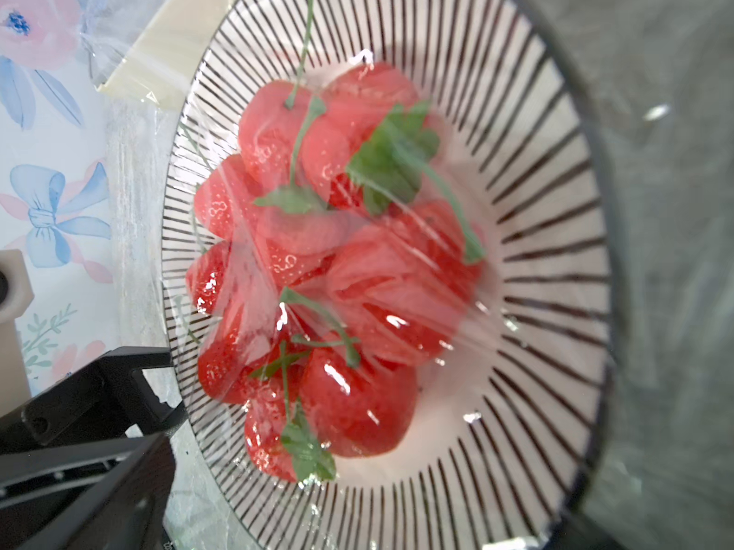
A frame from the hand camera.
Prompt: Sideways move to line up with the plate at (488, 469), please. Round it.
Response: Approximately 5 cm to the right.

